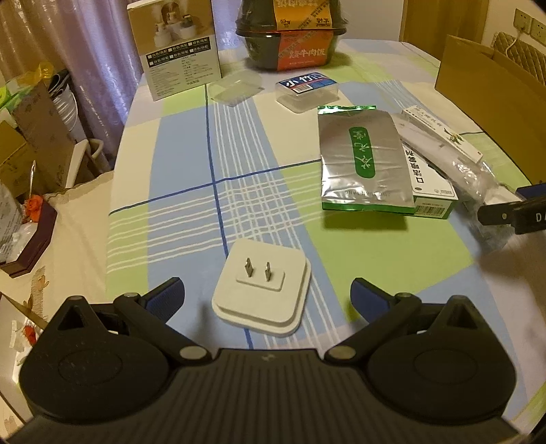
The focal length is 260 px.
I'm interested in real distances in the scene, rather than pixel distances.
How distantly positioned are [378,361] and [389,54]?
27.05 inches

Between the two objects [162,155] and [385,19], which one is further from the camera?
[385,19]

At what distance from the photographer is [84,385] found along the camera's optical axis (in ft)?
0.13

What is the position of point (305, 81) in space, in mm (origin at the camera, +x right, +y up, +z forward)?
(53, 196, 326)

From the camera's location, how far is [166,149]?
0.30 m

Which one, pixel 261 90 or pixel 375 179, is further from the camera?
pixel 261 90

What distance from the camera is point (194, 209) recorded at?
243 mm

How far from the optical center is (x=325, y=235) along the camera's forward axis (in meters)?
0.22

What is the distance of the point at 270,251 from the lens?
7.03 inches

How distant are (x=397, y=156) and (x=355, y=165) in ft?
0.15

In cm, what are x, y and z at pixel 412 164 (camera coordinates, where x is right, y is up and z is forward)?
(14.5, 5.4, 22.4)

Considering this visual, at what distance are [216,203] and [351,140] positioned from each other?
141 millimetres

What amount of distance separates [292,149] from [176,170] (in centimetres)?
13.6

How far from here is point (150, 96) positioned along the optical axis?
396 mm

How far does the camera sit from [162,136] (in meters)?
0.32

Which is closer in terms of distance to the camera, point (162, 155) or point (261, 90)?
point (162, 155)

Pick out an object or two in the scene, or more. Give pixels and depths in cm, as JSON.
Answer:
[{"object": "carton", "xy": [432, 190], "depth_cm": 20.2}, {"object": "white square plug adapter", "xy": [263, 290], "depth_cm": 16.2}, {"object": "green label", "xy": [363, 161], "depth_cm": 20.7}]

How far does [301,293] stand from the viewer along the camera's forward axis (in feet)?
0.56
